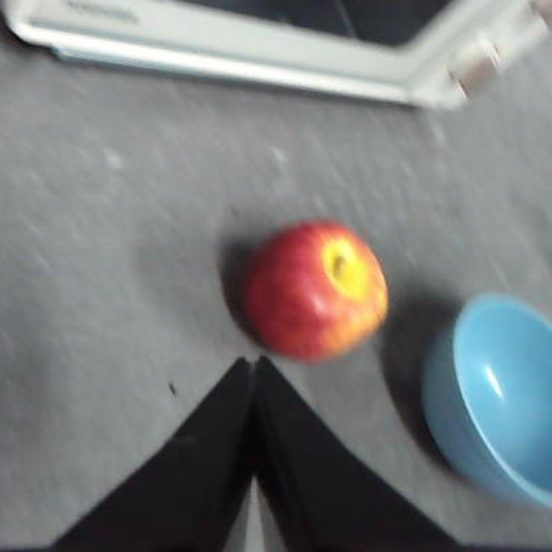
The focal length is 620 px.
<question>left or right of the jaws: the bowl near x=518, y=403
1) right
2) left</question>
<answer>1</answer>
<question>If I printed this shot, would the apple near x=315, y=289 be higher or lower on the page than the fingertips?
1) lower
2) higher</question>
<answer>2</answer>
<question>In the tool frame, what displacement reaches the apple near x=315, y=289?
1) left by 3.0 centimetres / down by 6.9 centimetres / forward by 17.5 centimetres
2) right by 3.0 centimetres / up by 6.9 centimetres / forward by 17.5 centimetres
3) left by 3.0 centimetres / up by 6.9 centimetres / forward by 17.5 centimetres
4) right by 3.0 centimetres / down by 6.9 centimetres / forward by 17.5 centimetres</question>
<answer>4</answer>
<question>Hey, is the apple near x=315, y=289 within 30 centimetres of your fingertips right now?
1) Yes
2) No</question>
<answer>1</answer>
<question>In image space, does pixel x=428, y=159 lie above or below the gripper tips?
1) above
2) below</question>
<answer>1</answer>
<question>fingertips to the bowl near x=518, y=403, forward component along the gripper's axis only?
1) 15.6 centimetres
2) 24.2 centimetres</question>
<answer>2</answer>
